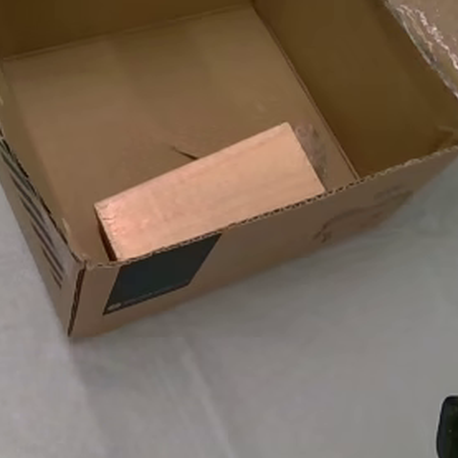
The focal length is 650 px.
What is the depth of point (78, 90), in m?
0.409
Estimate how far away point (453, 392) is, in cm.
38.4
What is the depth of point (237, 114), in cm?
42.3
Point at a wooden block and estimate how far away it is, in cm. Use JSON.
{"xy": [263, 174], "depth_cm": 35.6}
